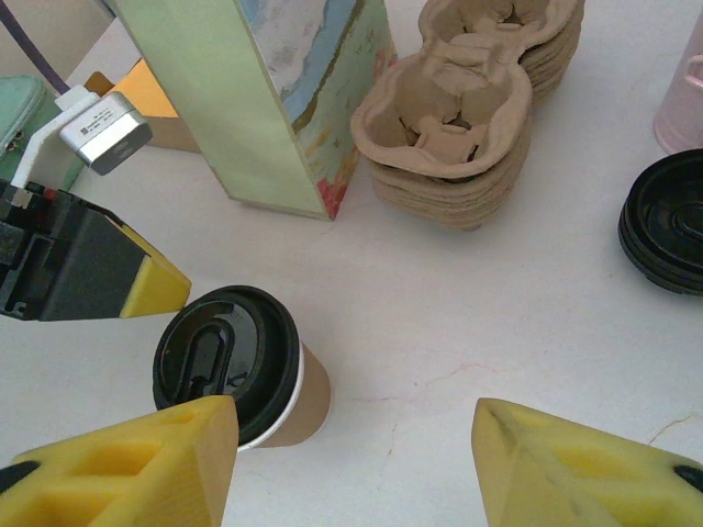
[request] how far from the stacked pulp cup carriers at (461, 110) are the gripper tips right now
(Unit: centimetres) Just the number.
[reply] 27.4
